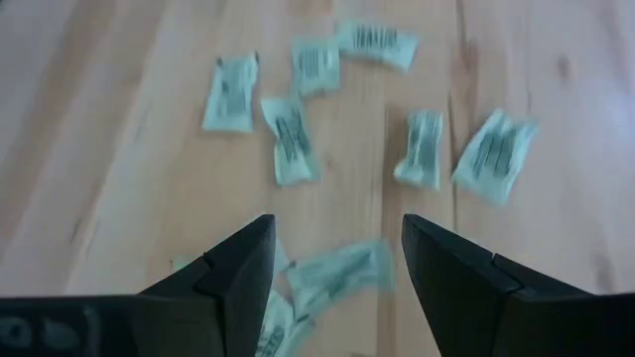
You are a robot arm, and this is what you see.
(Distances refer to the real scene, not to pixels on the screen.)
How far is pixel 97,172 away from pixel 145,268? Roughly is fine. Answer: approximately 74 millimetres
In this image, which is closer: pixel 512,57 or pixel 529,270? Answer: pixel 529,270
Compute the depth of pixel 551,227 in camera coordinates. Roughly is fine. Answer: approximately 190 millimetres
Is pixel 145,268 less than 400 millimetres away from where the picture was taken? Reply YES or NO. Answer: YES
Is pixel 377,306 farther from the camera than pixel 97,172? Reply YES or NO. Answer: NO
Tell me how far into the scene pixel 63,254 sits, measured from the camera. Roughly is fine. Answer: approximately 189 millimetres
